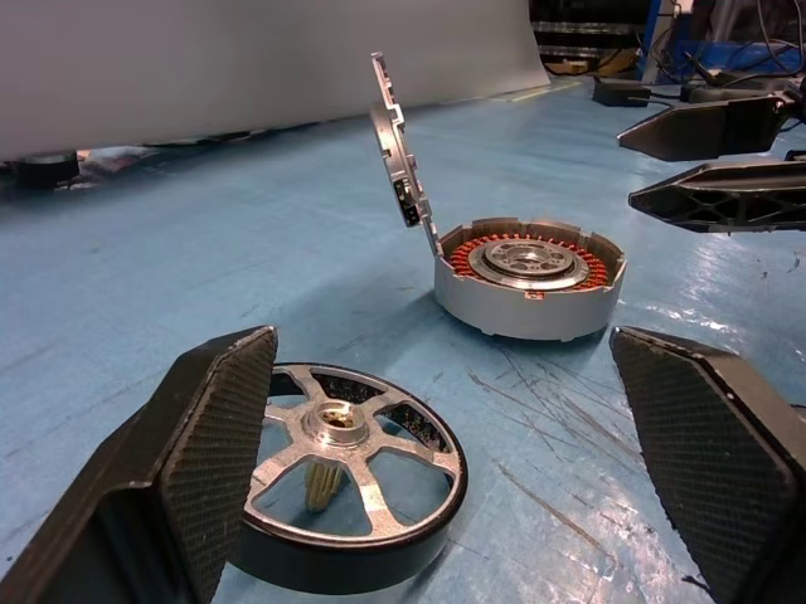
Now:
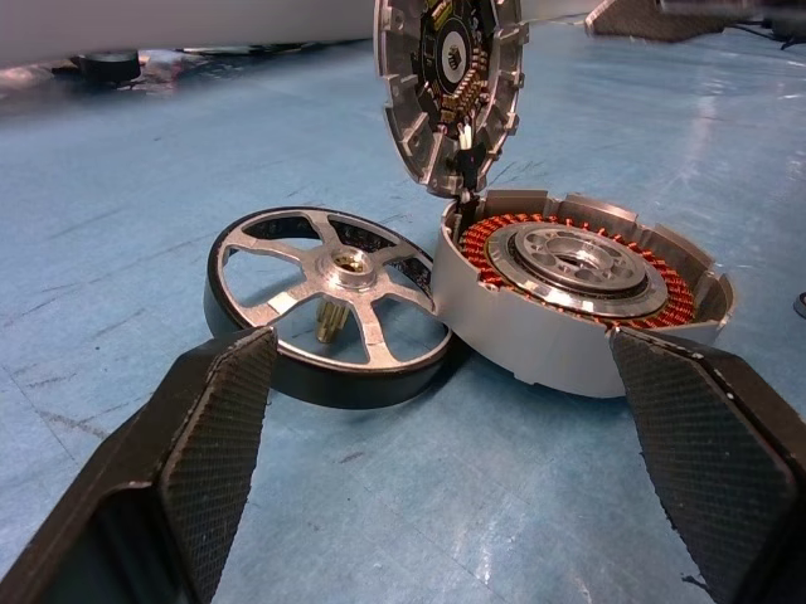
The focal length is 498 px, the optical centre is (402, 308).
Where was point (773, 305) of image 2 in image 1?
hidden
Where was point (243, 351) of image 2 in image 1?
on the gripper
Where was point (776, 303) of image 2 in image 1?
hidden
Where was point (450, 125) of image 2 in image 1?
moved
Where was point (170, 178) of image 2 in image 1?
[108, 301]
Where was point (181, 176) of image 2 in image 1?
[121, 298]
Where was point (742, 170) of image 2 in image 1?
[696, 255]
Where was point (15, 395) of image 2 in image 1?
out of view
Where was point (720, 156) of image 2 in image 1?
[673, 239]
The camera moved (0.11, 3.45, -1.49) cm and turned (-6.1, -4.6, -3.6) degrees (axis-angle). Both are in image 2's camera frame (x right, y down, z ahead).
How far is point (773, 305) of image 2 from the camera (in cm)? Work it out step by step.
Same point in image 1: hidden, so can't triangulate
Depth by eye ≈ 19.8 cm
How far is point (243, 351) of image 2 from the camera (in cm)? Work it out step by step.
Same point in image 1: it moves with the camera, so can't triangulate
Depth by eye ≈ 8.6 cm
